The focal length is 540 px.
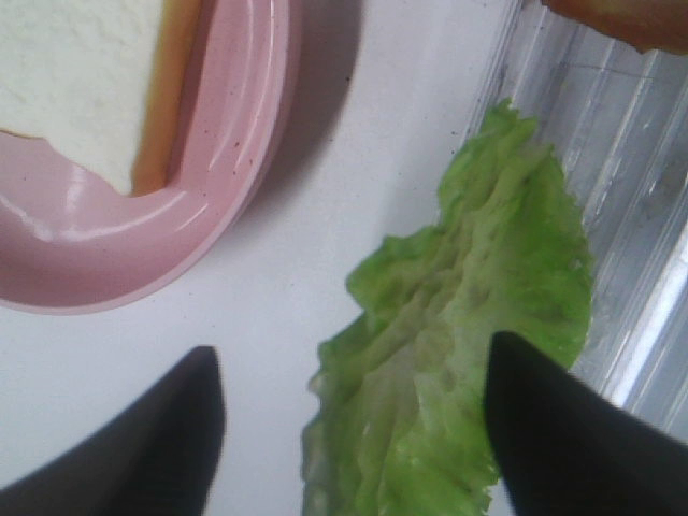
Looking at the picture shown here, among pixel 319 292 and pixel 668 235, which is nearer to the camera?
pixel 668 235

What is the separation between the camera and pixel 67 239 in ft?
0.700

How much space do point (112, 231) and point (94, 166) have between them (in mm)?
35

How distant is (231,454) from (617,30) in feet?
0.674

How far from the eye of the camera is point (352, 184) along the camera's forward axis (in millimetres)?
182

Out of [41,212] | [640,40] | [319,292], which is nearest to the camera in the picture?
[640,40]

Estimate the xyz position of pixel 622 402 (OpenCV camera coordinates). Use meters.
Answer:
(0.089, 0.052, 0.173)

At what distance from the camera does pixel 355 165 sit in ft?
0.591

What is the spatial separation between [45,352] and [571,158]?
230mm

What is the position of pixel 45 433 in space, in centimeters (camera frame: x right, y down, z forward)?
(-14.1, 9.2, 25.6)

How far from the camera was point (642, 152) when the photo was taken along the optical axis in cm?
15.5

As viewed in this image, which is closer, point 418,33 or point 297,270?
point 418,33

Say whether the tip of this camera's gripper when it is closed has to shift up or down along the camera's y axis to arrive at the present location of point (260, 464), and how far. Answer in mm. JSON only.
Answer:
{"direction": "down", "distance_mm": 62}

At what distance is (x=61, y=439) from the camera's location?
9.99 inches

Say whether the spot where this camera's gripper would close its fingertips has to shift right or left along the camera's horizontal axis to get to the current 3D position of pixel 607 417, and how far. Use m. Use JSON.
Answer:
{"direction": "right", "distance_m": 0.040}

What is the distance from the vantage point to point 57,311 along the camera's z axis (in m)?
0.195

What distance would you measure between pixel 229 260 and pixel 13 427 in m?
0.154

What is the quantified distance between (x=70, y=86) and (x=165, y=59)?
0.105 ft

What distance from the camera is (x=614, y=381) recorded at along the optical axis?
0.565 feet

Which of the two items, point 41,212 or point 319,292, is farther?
point 41,212

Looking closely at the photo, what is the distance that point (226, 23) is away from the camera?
0.174 metres

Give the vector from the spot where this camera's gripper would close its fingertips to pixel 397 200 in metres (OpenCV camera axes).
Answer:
(0.017, -0.044, 0.059)

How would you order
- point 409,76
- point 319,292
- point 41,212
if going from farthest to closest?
point 41,212 > point 319,292 > point 409,76

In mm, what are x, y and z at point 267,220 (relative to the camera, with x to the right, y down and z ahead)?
(-28, -6, 195)

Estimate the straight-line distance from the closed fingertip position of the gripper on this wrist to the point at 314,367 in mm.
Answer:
86

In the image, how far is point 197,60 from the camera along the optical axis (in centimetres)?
18.1

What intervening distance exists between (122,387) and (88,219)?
76 mm
